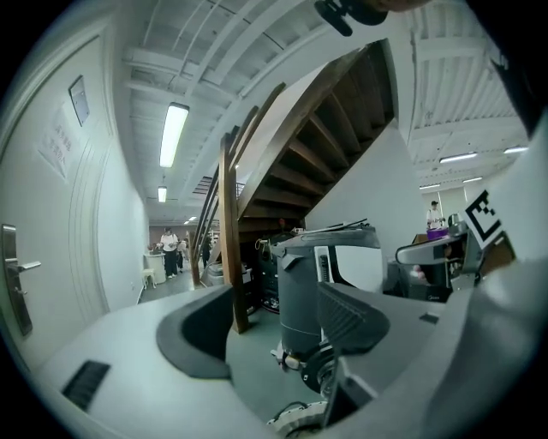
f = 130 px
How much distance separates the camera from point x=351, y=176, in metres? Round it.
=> 1.6 m.
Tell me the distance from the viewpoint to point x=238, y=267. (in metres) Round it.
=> 1.3 m.
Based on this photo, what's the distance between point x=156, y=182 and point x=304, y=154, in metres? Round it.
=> 3.5 m.
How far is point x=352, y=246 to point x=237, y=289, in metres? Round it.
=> 1.1 m.
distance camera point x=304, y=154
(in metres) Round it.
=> 1.1 m.
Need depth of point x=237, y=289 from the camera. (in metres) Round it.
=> 1.2 m.
